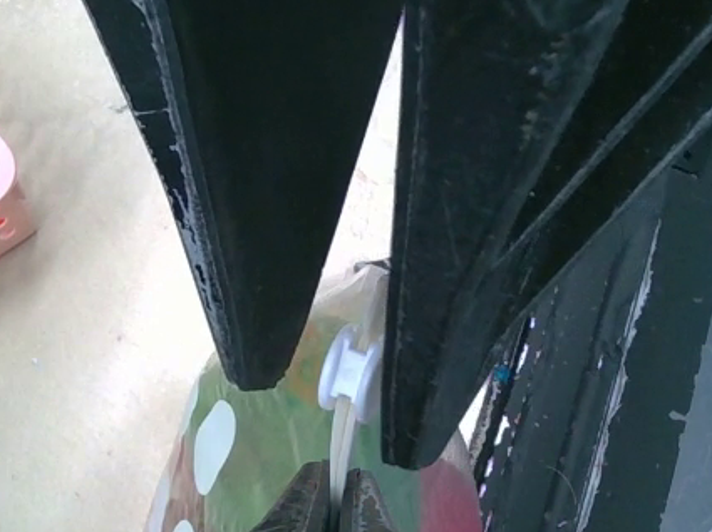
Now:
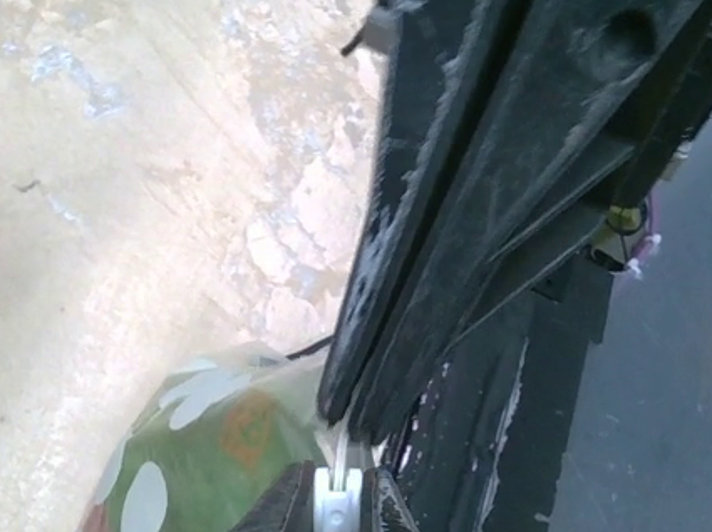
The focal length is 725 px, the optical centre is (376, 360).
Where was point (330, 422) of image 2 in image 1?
moved
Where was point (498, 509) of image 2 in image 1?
[626, 408]
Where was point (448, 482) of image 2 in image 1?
[570, 382]
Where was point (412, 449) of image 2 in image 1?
[530, 348]
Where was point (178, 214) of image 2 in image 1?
hidden
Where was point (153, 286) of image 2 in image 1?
hidden
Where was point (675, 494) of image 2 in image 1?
out of view
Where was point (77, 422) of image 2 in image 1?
[189, 337]
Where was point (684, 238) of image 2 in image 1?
out of view
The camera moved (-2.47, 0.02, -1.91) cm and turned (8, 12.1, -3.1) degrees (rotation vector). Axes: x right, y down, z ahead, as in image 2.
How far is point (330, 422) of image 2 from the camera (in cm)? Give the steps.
Same point in image 1: it moved, so can't triangulate
Depth by eye ≈ 13.7 cm
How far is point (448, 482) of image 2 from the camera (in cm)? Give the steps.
Same point in image 1: (570, 382)
Lens distortion: small
Without the rotation = (570, 382) rotated by (-8, -12.1, 3.1) degrees = (410, 489)
Disparity in x = 410 - 448 = -38 px
Pixels from centre = 410 - 376 = 34 px
Depth = (focal length * move right - pixels from centre * move ahead) / disparity = (725 * (-2.47) - 34 * (-1.91)) / (-38) = (-1790.75 - (-64.94)) / (-38) = -1725.81 / (-38) = 45.4 cm
